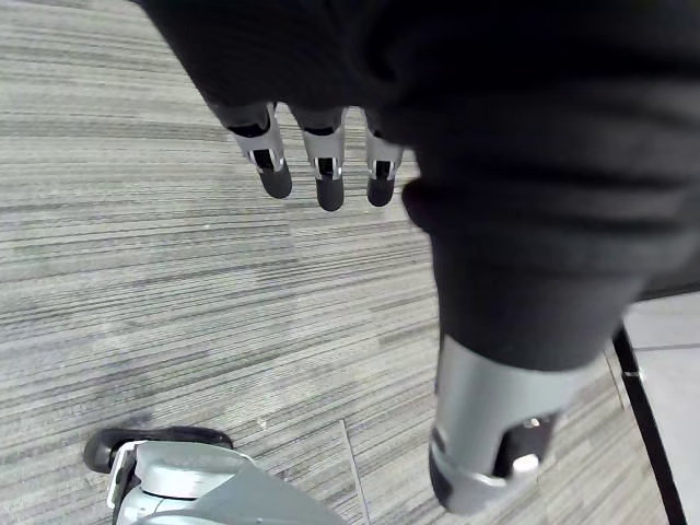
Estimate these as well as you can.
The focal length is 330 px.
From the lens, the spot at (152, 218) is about 53.9 centimetres away.
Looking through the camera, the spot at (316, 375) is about 60.3 centimetres away.
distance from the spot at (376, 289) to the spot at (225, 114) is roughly 62.8 centimetres
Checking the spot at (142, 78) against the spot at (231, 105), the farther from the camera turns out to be the spot at (142, 78).
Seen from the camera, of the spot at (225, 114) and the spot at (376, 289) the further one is the spot at (376, 289).
